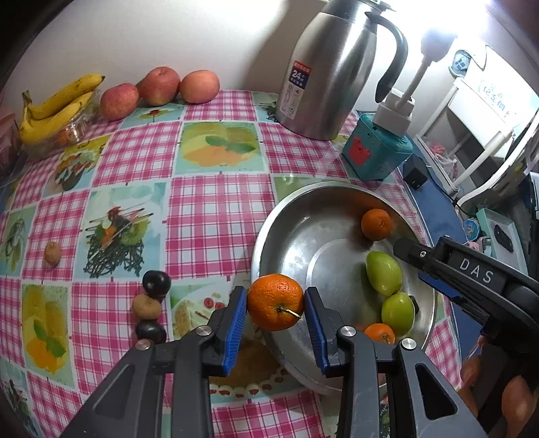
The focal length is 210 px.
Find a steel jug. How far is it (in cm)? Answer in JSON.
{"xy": [333, 74], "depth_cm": 21.2}
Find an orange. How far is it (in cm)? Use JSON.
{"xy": [275, 300], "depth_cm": 11.2}
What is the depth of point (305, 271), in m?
0.21
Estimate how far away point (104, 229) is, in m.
0.18
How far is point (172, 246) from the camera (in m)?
0.19
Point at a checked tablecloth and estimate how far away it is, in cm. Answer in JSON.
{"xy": [215, 215], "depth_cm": 21.4}
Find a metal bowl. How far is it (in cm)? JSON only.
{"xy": [269, 236], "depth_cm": 18.5}
